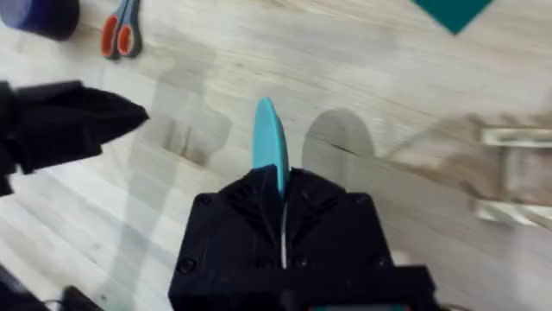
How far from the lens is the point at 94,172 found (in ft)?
1.712

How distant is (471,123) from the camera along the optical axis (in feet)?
1.000

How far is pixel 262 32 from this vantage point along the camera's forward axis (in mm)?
397

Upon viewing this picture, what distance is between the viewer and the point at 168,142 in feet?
1.505

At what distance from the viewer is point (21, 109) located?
246mm

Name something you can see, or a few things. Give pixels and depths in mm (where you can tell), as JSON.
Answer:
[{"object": "plate", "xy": [268, 142]}, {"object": "tape roll", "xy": [39, 13], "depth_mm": 492}, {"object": "scissors", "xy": [120, 31], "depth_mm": 484}]

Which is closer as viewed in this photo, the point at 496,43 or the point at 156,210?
the point at 496,43

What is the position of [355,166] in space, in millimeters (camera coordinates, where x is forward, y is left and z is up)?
(350, -84, -17)

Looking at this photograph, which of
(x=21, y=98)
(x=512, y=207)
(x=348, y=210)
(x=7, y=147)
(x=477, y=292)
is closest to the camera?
(x=348, y=210)

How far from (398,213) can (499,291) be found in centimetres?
11.2

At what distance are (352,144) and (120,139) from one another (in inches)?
14.34

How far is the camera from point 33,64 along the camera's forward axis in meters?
0.597

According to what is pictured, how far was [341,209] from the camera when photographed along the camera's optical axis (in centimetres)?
14.2

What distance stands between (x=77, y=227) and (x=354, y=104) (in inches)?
19.73

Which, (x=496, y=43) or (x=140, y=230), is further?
(x=140, y=230)

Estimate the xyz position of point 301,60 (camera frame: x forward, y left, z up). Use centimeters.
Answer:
(37.6, -2.6, 10.7)

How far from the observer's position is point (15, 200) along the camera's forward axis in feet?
1.999

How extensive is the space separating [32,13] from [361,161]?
0.540 metres
